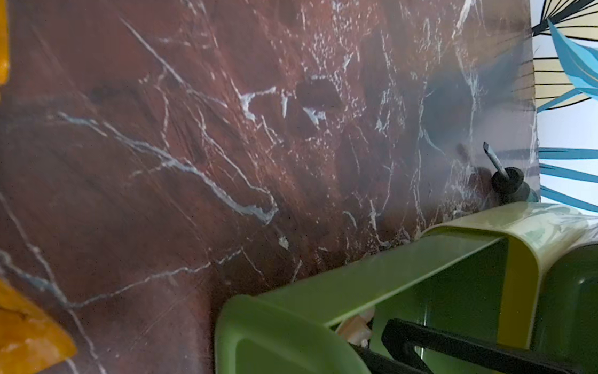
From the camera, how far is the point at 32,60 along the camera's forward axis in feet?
0.284

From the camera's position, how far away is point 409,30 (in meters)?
0.246

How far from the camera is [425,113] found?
27.4cm

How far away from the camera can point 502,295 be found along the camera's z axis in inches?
9.57

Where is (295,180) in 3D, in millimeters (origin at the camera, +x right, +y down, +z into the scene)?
(-3, -2, 170)

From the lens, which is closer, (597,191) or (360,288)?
(360,288)

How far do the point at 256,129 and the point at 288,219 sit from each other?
0.043 m

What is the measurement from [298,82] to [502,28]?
0.980 feet

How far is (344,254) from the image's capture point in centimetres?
20.7

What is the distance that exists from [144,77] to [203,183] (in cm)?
3.9

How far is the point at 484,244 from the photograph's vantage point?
8.61 inches

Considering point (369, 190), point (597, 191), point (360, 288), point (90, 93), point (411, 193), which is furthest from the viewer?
point (597, 191)

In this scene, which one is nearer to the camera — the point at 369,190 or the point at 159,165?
the point at 159,165

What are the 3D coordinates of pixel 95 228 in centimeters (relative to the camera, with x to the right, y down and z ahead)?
(-6.1, 1.1, 9.9)

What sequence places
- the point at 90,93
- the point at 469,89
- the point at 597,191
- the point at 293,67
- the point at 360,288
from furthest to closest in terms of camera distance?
the point at 597,191, the point at 469,89, the point at 293,67, the point at 360,288, the point at 90,93

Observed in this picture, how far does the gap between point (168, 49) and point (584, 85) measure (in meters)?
0.542

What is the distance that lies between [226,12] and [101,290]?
0.330 ft

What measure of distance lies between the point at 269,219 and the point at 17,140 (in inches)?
3.86

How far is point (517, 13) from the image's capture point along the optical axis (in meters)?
0.419

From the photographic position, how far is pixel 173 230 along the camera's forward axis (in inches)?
4.73

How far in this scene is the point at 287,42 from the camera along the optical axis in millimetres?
162

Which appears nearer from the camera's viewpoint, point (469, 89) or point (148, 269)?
point (148, 269)

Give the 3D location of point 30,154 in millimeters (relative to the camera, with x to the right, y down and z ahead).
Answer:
(-71, -8, 86)
